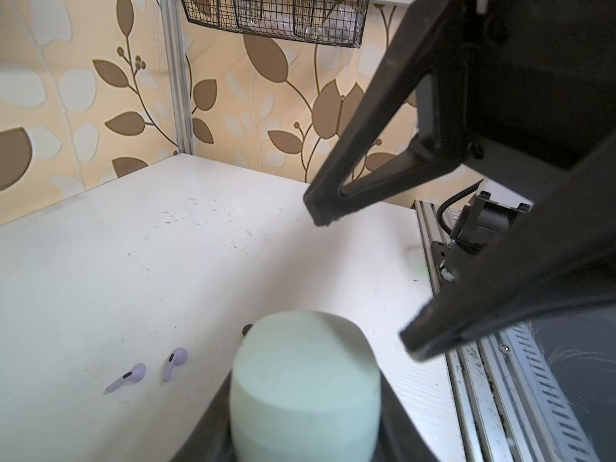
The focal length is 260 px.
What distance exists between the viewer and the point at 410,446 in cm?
6.1

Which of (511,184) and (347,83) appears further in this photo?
(347,83)

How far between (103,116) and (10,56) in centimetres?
16.6

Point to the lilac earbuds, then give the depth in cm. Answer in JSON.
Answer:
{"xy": [174, 360], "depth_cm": 27.2}

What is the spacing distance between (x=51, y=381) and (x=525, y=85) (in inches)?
15.92

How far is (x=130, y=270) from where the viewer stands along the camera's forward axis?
378 mm

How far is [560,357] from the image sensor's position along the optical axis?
13.81 inches

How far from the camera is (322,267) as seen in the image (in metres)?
0.44

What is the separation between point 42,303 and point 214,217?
27.1 cm

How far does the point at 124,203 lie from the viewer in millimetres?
521

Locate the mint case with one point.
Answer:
[305,392]

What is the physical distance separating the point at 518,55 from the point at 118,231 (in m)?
0.54

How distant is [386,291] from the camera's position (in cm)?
41.5

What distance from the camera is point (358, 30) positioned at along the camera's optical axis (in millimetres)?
525

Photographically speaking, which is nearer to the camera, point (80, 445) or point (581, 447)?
point (80, 445)

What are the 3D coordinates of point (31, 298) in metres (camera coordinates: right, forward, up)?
(-0.346, 0.318, -0.079)

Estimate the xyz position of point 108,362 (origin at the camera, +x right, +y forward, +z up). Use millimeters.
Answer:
(-211, 270, -130)

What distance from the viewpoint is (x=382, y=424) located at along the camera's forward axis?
0.225 feet

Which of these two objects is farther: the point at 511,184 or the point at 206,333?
the point at 206,333
